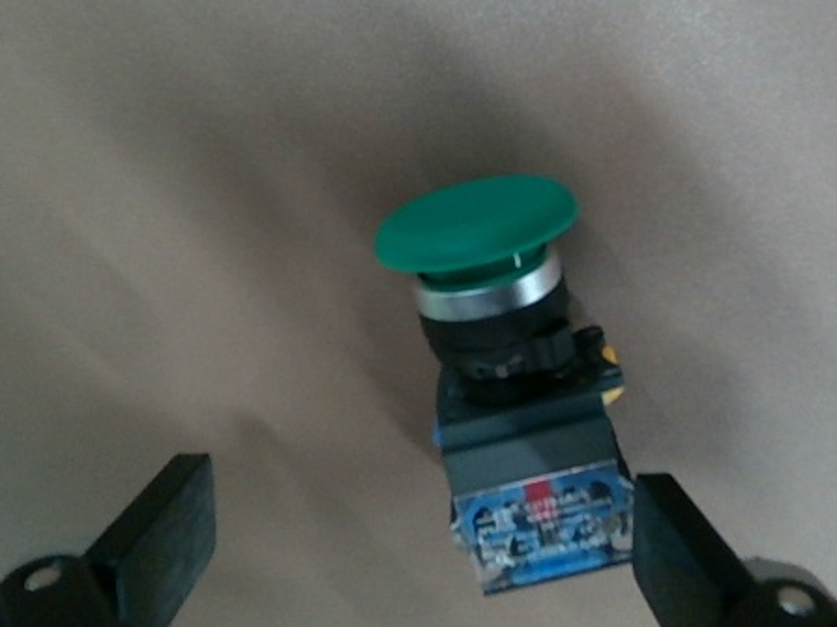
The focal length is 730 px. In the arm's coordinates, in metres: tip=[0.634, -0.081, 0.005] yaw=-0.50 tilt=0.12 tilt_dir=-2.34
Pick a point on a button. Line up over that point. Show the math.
Button: at (484, 304)
Where the gripper would land: (436, 454)
Gap right in the picture ≈ 0.013 m
Gap up in the picture ≈ 0.048 m
Picture right, in the arm's axes = (cos(yaw), sin(yaw)) = (cos(-0.50), sin(-0.50)) = (0.878, -0.479)
Picture up, in the arm's axes = (-sin(yaw), cos(yaw)) = (0.479, 0.878)
Move = gap right × picture right + gap up × picture up = 0.013 × (0.878, -0.479) + 0.048 × (0.479, 0.878) = (0.034, 0.036) m
Goal = tip + move = (0.634, -0.081) + (0.034, 0.036) = (0.668, -0.045) m
Distance to move = √(0.034² + 0.036²) = 0.050 m
Lined up before moving (within 0.02 m)? 0.050 ≥ 0.02, so no
